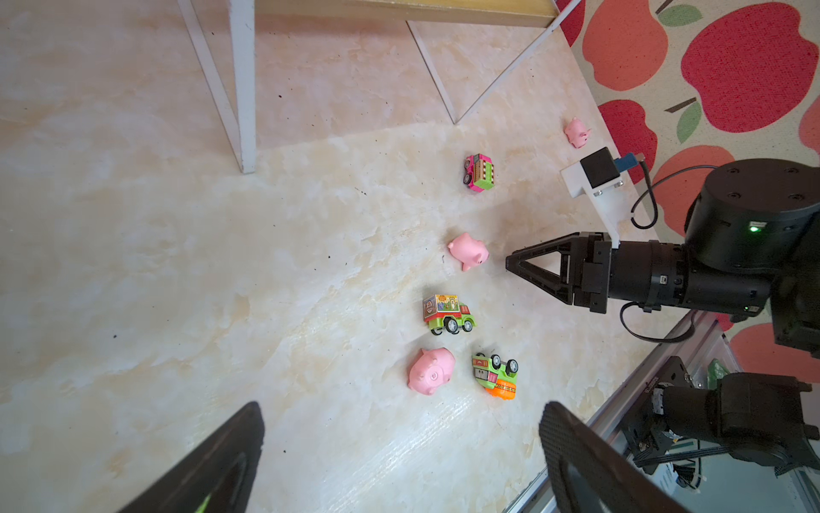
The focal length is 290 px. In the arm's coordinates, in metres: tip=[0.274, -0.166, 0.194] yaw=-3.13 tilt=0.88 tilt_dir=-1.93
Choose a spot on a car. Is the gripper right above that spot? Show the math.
Car: pixel (493, 372)
Where the gripper would land: (318, 379)
Error right in the picture ≈ 0.177 m
Error up in the picture ≈ 0.002 m
Picture right, in the arm's axes = (cos(yaw), sin(yaw)) = (cos(-3.13), sin(-3.13)) = (-1.000, -0.012)
Picture up, in the arm's axes = (-sin(yaw), cos(yaw)) = (0.012, -1.000)
Move = error right × picture right + error up × picture up = 0.177 × (-1.000, -0.012) + 0.002 × (0.012, -1.000) = (-0.177, -0.004) m
New position = tip + move = (0.274, -0.166) + (-0.177, -0.004) = (0.097, -0.170) m
Length of the move = √((-0.177)² + (-0.004)²) = 0.177 m
Lined up (within 0.02 m)? 0.177 ≥ 0.02, so no
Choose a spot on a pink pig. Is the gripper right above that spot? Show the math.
Pink pig: pixel (468, 250)
Where the gripper would land: (318, 379)
Error right in the picture ≈ 0.155 m
Error up in the picture ≈ 0.126 m
Picture right, in the arm's axes = (cos(yaw), sin(yaw)) = (cos(-3.13), sin(-3.13)) = (-1.000, -0.012)
Picture up, in the arm's axes = (-sin(yaw), cos(yaw)) = (0.012, -1.000)
Move = error right × picture right + error up × picture up = 0.155 × (-1.000, -0.012) + 0.126 × (0.012, -1.000) = (-0.153, -0.128) m
New position = tip + move = (0.274, -0.166) + (-0.153, -0.128) = (0.121, -0.294) m
Length of the move = √((-0.153)² + (-0.128)²) = 0.199 m
Lined up (within 0.02 m)? 0.199 ≥ 0.02, so no
